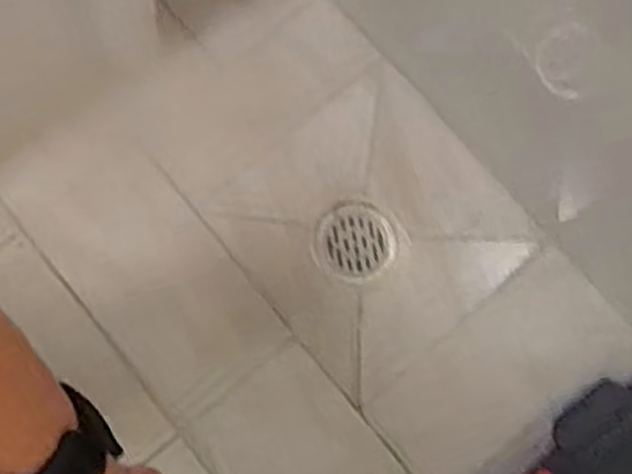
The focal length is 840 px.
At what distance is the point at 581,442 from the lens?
886mm

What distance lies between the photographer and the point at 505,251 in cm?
97.7

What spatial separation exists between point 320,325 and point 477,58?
37.0 centimetres

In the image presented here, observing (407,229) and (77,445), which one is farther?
(407,229)

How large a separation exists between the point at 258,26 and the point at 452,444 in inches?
20.72

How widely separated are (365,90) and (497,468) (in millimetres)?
452

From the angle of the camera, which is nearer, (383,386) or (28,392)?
(28,392)

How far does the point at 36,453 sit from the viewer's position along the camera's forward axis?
0.36 metres

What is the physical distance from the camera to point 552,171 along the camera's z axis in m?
1.00

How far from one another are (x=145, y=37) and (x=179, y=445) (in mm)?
449

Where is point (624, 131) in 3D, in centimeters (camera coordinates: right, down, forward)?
(35.0, -12.0, 97.5)

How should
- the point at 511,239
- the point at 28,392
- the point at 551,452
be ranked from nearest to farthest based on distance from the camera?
the point at 28,392 → the point at 551,452 → the point at 511,239

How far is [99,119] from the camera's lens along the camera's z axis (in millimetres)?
952

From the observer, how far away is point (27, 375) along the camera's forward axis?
35.5cm

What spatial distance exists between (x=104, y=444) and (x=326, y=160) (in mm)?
640

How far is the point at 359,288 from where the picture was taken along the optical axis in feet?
3.16

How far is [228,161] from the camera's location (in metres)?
0.98

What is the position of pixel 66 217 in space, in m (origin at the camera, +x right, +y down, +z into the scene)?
(-0.287, -0.022, 0.957)

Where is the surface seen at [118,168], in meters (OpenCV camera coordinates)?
(-0.228, -0.079, 0.964)

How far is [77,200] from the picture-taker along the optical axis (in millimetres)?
959

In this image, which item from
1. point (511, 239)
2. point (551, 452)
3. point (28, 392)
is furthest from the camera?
point (511, 239)

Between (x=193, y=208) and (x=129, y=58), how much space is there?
0.18m

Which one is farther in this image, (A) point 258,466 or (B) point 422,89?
(B) point 422,89
